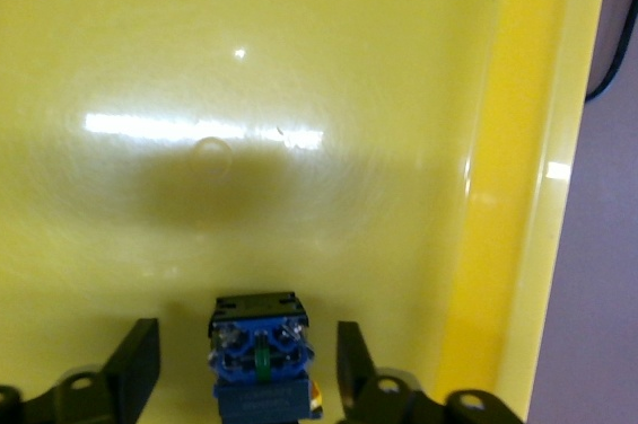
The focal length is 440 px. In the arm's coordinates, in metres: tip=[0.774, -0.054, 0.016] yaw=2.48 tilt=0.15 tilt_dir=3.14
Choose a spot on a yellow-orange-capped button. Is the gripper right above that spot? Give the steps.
Yellow-orange-capped button: pixel (256, 363)
Where the gripper would land: (250, 342)
Offset right in the picture ≈ 0.001 m
Offset up in the picture ≈ -0.003 m
Picture right, in the arm's axes = (cos(yaw), sin(yaw)) = (cos(2.48), sin(2.48)) = (-0.789, 0.614)
Picture up, in the arm's axes = (-sin(yaw), cos(yaw)) = (-0.614, -0.789)
Move = offset right × picture right + offset up × picture up = 0.001 × (-0.789, 0.614) + (-0.003) × (-0.614, -0.789) = (0.001, 0.003) m
Goal = tip + move = (0.774, -0.054) + (0.001, 0.003) = (0.775, -0.051) m
Length of the move = √(0.001² + 0.003²) = 0.003 m
Lined up (within 0.02 m)? 0.003 < 0.02, so yes
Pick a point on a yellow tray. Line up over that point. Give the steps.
Yellow tray: pixel (254, 80)
Where the gripper would land: (250, 342)
Offset right in the picture ≈ 0.003 m
Offset up in the picture ≈ 0.100 m
Picture right, in the arm's axes = (cos(yaw), sin(yaw)) = (cos(2.48), sin(2.48)) = (-0.789, 0.614)
Picture up, in the arm's axes = (-sin(yaw), cos(yaw)) = (-0.614, -0.789)
Move = offset right × picture right + offset up × picture up = 0.003 × (-0.789, 0.614) + 0.100 × (-0.614, -0.789) = (-0.064, -0.077) m
Goal = tip + move = (0.774, -0.054) + (-0.064, -0.077) = (0.710, -0.131) m
Length of the move = √((-0.064)² + (-0.077)²) = 0.100 m
Lined up already (within 0.02 m)? 0.100 ≥ 0.02, so no
